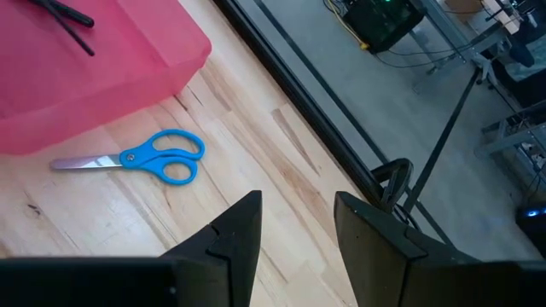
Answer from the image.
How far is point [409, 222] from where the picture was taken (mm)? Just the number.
387
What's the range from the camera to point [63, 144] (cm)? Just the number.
23
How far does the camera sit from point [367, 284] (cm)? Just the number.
8
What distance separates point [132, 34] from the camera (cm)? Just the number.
30
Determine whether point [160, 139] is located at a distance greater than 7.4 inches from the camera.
yes
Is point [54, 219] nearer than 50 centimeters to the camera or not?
yes
